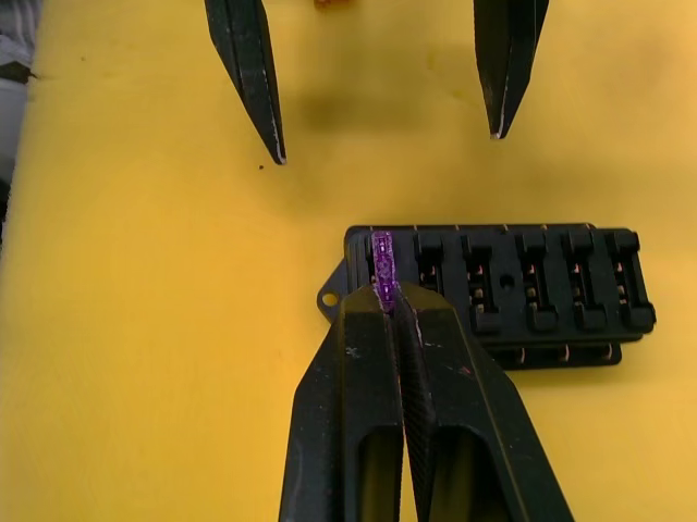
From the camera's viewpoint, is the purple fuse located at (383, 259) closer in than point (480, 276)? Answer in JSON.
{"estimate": true}
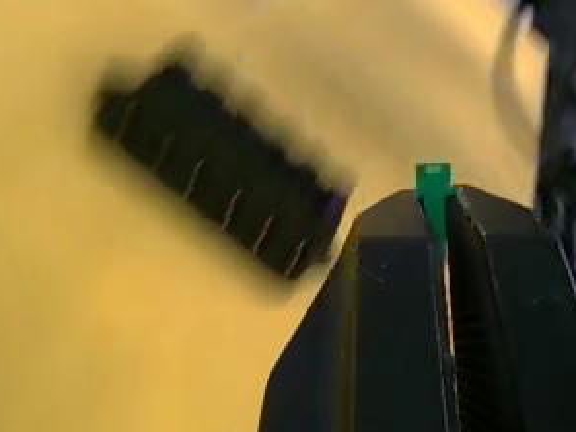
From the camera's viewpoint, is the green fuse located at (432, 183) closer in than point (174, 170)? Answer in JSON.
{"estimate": true}
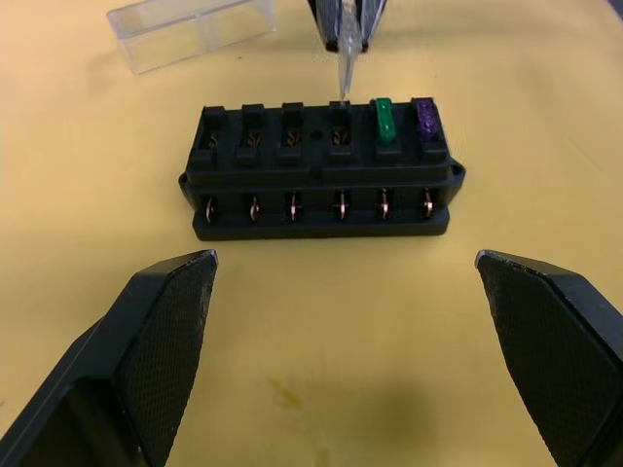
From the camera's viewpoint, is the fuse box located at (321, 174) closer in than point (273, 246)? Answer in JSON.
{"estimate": true}
